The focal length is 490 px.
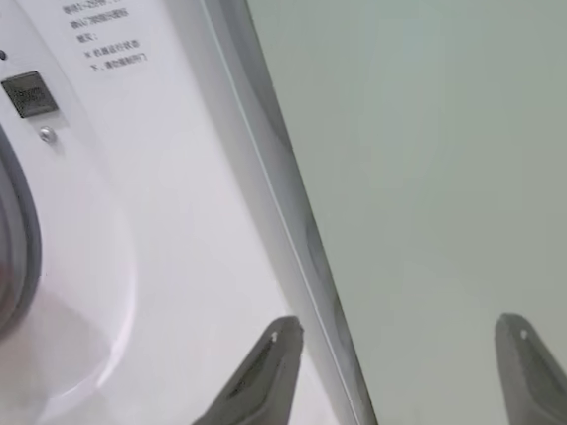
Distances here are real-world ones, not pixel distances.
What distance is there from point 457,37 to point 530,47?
4.3cm

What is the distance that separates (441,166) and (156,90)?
6.66 inches

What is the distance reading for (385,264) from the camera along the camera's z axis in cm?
34.8

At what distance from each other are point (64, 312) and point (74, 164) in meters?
0.13

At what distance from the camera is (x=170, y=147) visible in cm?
31.0

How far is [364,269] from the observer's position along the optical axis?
1.158ft

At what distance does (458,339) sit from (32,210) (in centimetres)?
32.3

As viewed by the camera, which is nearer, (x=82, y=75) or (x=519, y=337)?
(x=519, y=337)

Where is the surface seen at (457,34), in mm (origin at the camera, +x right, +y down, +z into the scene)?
(95, -98, 271)

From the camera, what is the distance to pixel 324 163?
31.7 centimetres

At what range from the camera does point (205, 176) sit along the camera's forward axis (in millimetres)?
316

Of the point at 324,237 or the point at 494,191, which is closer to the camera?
the point at 494,191

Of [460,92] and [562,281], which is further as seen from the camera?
[562,281]

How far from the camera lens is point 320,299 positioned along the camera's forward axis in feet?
1.23

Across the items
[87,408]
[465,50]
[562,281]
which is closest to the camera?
[465,50]

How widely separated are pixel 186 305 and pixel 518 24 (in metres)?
0.28

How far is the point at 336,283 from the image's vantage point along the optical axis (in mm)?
361

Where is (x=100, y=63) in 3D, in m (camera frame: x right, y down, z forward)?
(-0.091, -0.075, 0.292)

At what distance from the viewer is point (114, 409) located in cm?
43.9

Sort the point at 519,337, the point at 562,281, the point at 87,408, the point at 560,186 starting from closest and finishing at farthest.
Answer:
the point at 519,337 → the point at 560,186 → the point at 562,281 → the point at 87,408

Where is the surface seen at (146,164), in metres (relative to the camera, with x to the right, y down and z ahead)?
(-0.077, -0.026, 0.317)

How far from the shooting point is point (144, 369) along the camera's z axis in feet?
1.34

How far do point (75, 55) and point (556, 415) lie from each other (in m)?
0.29
